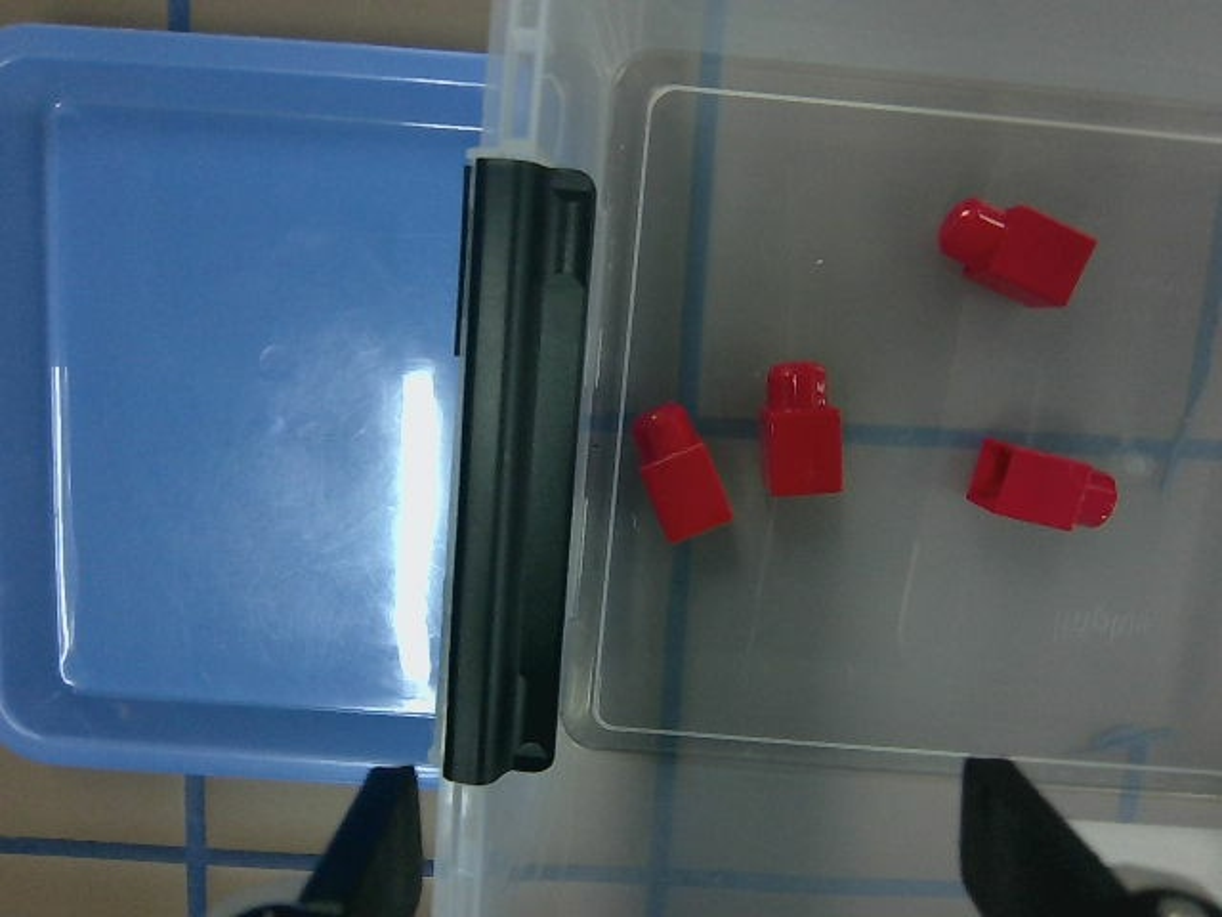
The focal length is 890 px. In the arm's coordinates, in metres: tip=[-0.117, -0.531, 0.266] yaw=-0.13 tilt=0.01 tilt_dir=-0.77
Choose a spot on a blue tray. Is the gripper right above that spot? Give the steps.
Blue tray: pixel (231, 228)
Spot straight below the gripper: (641, 515)
Error right in the image ~ -0.185 m
Error up in the image ~ 0.137 m
Image right, in the arm's axes = (cos(yaw), sin(yaw)) = (cos(-0.13), sin(-0.13)) = (0.992, -0.130)
Image up, in the arm's axes = (-sin(yaw), cos(yaw)) = (0.130, 0.992)
Move = error right * image right + error up * image up = -0.185 * (0.992, -0.130) + 0.137 * (0.130, 0.992) = (-0.166, 0.160) m
Target = tip + move = (-0.117, -0.531) + (-0.166, 0.160) = (-0.283, -0.371) m
Distance to move = sqrt((-0.166)**2 + 0.160**2) = 0.231 m
Lined up (within 0.02 m)? 0.231 >= 0.02, so no
